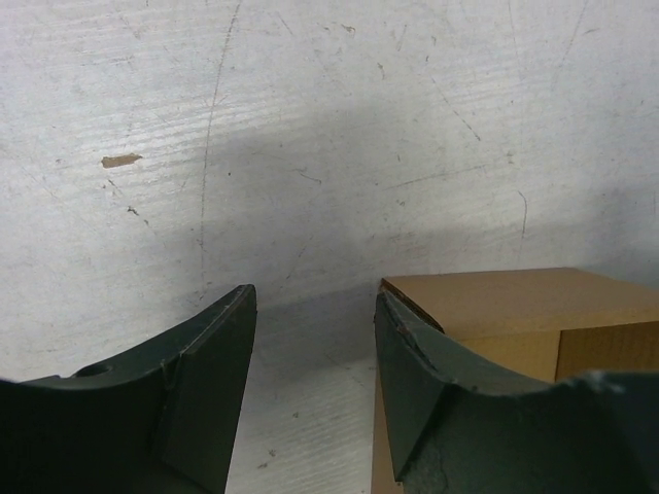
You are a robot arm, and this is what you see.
The surface at x=182, y=356 from the surface at x=334, y=267, distance in centimetres?
=> 8.2 centimetres
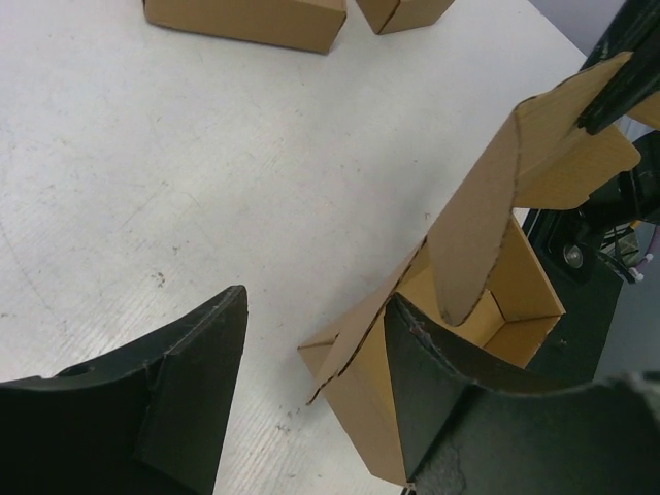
The surface at x=405, y=394 from the surface at x=268, y=371, distance in centimetres?
=> 23.8 centimetres
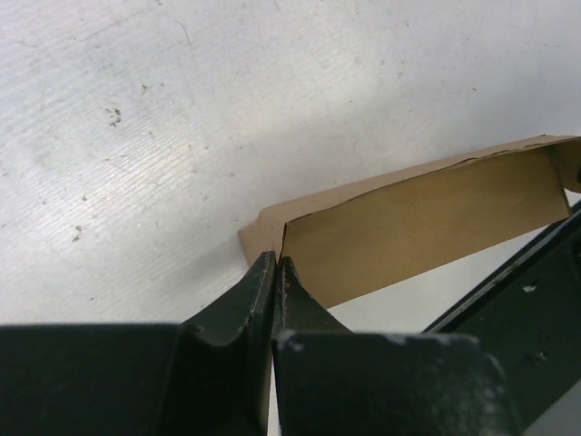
The surface at x=182, y=193 from the surface at x=115, y=90, distance in centimetres?
=> 7.8 centimetres
